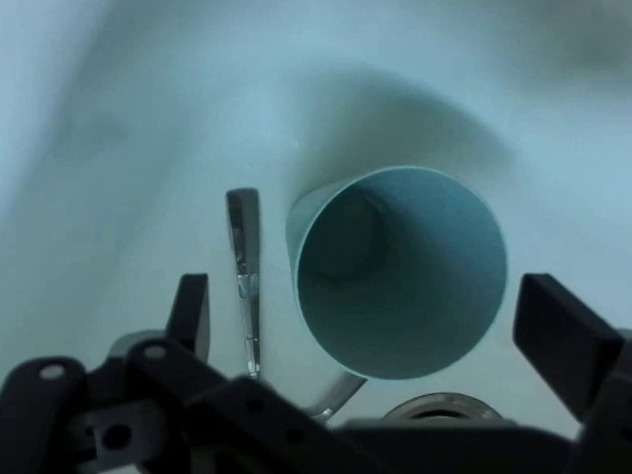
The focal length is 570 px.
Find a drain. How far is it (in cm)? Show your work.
Pixel: (445, 406)
Endpoints: (396, 407), (490, 407)
Apparent size = 490 - 396 = 94 px
Real size ≈ 6.2 cm
Distance = focal length · real size / apparent size = 570 · 6.2 / 94 = 37.6 cm
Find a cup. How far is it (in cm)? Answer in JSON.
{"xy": [397, 250], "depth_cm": 31.8}
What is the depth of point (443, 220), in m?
0.259
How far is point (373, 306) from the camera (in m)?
0.305
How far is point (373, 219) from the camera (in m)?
0.340
